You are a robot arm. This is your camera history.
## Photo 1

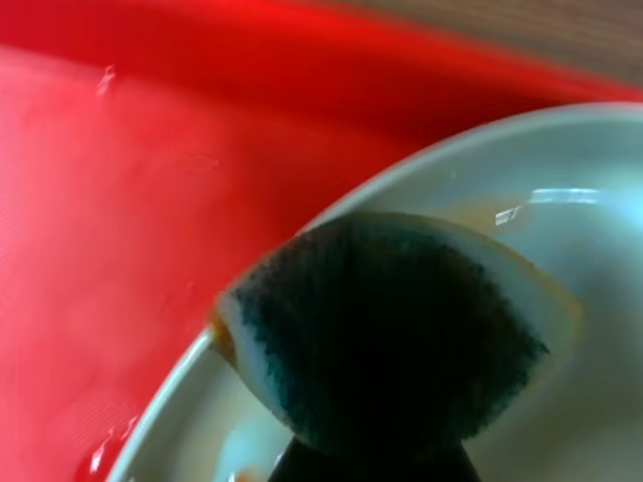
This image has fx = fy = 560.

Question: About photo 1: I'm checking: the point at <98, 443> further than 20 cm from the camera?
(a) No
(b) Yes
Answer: (a) No

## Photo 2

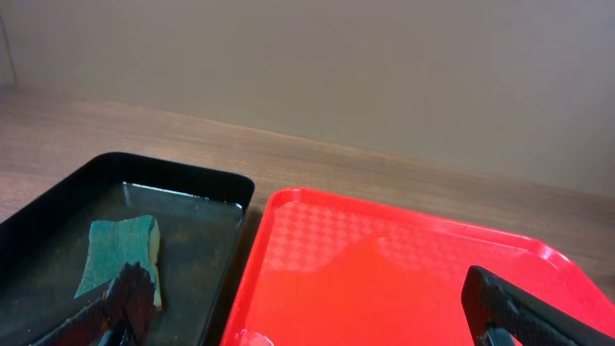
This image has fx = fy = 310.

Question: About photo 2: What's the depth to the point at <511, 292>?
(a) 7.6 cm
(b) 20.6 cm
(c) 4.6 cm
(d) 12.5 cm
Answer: (a) 7.6 cm

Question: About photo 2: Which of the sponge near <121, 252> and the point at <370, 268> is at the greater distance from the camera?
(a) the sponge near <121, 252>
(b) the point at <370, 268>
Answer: (b) the point at <370, 268>

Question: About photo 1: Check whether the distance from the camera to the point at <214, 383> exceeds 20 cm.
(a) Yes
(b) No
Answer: (b) No

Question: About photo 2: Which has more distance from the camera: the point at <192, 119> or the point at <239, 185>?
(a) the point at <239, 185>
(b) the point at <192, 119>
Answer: (b) the point at <192, 119>

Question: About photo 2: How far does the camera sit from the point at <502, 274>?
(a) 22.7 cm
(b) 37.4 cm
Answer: (b) 37.4 cm

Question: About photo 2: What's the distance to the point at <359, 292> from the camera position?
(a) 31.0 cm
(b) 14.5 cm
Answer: (a) 31.0 cm

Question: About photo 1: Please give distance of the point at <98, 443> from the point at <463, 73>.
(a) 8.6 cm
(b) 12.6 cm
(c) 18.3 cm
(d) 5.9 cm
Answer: (a) 8.6 cm

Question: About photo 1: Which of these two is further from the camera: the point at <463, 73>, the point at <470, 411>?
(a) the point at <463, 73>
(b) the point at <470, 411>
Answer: (a) the point at <463, 73>

